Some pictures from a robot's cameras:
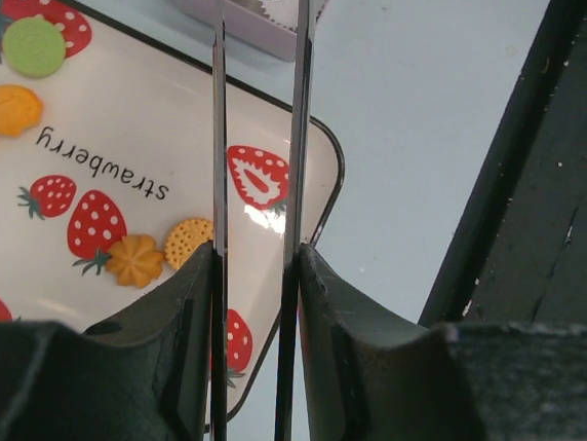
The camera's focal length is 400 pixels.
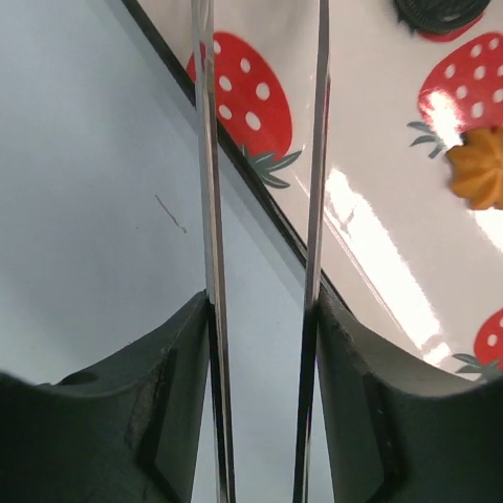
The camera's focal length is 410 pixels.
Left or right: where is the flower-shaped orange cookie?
right
